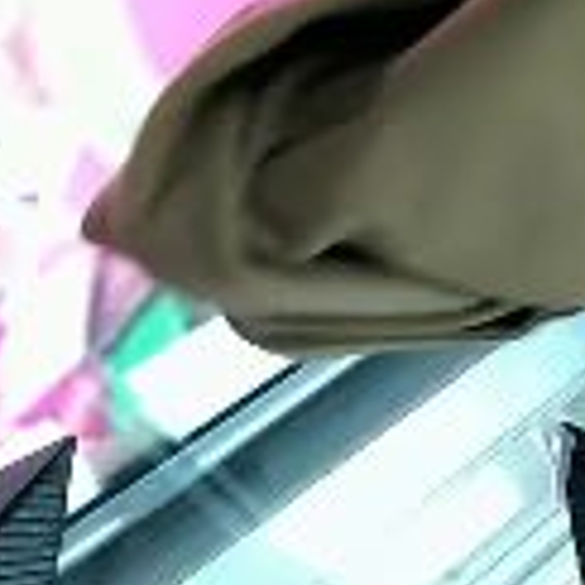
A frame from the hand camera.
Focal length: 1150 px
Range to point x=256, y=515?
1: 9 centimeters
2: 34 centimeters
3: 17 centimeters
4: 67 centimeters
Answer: 2
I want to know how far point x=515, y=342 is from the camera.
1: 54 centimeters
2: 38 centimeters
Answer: 2
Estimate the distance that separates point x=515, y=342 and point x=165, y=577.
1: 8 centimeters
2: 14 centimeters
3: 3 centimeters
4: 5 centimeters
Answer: 2
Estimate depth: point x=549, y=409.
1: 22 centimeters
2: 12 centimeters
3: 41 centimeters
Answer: 3
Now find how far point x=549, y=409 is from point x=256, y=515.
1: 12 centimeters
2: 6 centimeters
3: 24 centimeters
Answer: 1
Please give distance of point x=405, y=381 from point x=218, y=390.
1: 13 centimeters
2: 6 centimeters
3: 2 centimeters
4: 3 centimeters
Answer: 2
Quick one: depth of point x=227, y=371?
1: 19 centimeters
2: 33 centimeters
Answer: 2
